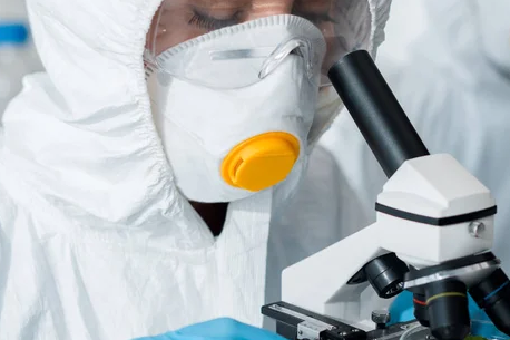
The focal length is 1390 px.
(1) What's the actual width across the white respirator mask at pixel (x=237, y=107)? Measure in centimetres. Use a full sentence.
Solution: Edge to edge, the white respirator mask at pixel (x=237, y=107) spans 11.4 cm.
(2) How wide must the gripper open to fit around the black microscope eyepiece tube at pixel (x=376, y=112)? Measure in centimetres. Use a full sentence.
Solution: The width across the black microscope eyepiece tube at pixel (x=376, y=112) works out to 2.7 cm.
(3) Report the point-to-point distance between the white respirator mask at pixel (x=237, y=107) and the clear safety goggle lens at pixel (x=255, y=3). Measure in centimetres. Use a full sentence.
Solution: The clear safety goggle lens at pixel (x=255, y=3) lies at a distance from the white respirator mask at pixel (x=237, y=107) of about 6.8 cm.
